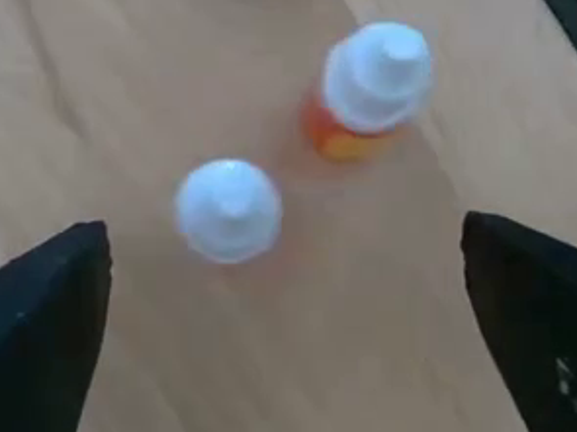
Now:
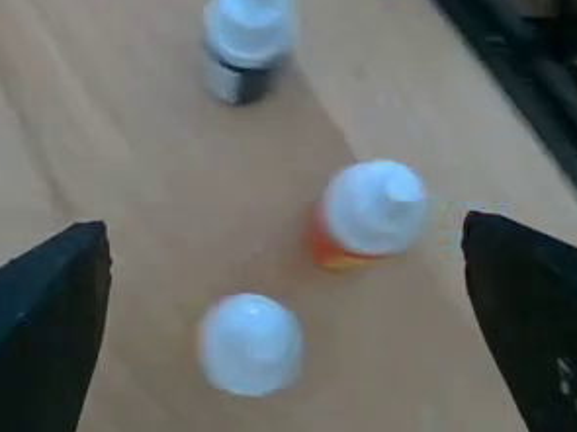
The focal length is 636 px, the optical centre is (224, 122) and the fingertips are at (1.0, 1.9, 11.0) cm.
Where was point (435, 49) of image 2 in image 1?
out of view
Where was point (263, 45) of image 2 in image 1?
out of view
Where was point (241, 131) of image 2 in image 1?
[245, 11]
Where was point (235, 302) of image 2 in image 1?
[215, 165]
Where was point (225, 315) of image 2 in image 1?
[202, 174]
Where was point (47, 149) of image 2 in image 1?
[40, 18]
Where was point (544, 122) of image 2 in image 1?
out of view
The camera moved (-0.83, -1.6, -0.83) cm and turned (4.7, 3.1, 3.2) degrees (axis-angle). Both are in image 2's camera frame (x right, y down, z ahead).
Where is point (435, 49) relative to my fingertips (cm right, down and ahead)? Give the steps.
In image 1: out of view, so can't triangulate
Depth ≈ 16.5 cm
Right of the camera = (x − centre x) × depth ÷ focal length = (435 − 224) × 16.5 ÷ 636 = 5.5 cm
Down from the camera = (y − centre y) × depth ÷ focal length = (49 − 122) × 16.5 ÷ 636 = -1.9 cm
From the fingertips = (right, down, depth) − fingertips = (5.5, -1.9, 16.5) − (1.0, 1.9, 11.0) = (4.5, -3.8, 5.5) cm
Between the fingers? no
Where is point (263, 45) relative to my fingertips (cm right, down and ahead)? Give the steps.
In image 1: out of view, so can't triangulate
Depth ≈ 12.8 cm
Right of the camera = (x − centre x) × depth ÷ focal length = (263 − 224) × 12.8 ÷ 636 = 0.8 cm
Down from the camera = (y − centre y) × depth ÷ focal length = (45 − 122) × 12.8 ÷ 636 = -1.5 cm
From the fingertips = (right, down, depth) − fingertips = (0.8, -1.5, 12.8) − (1.0, 1.9, 11.0) = (-0.2, -3.4, 1.8) cm
Between the fingers? no
